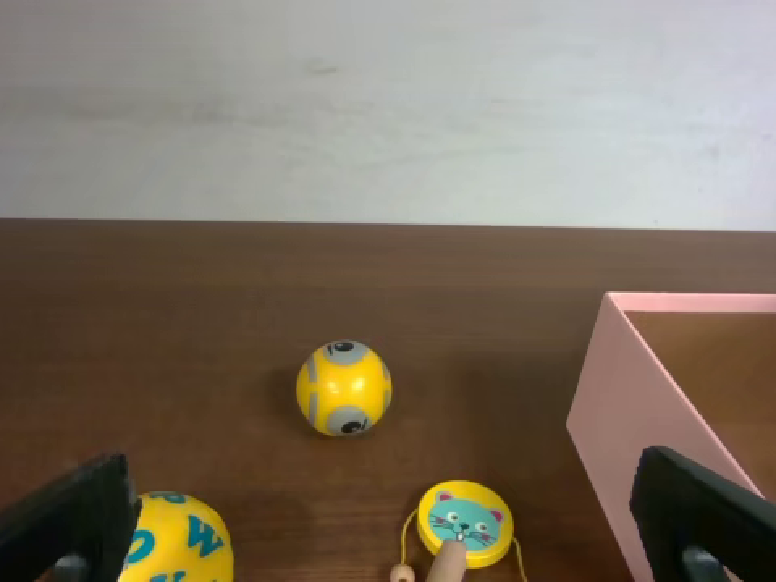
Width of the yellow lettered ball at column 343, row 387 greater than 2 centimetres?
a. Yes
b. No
a
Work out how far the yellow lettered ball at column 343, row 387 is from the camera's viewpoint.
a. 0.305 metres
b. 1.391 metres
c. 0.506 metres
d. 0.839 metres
a
